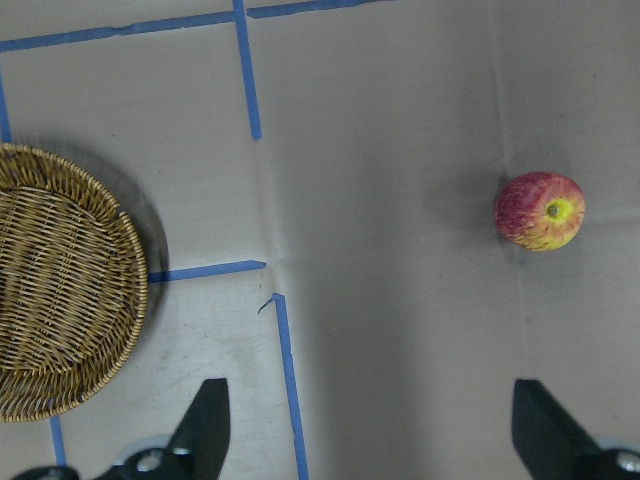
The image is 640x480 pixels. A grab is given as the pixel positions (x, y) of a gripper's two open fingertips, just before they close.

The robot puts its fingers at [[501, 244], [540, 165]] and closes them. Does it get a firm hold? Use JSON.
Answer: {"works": true}

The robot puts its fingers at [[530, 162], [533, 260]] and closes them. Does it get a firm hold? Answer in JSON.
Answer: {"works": true}

